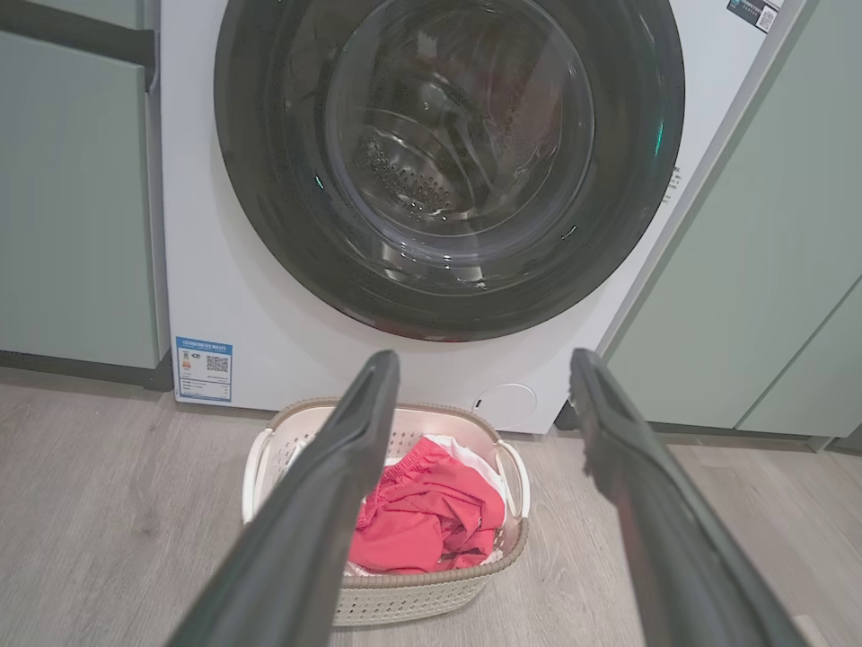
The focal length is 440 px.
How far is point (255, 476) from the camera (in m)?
0.433
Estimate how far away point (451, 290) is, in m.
0.577
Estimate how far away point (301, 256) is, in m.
0.506
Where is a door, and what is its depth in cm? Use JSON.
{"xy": [451, 162], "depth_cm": 54.0}
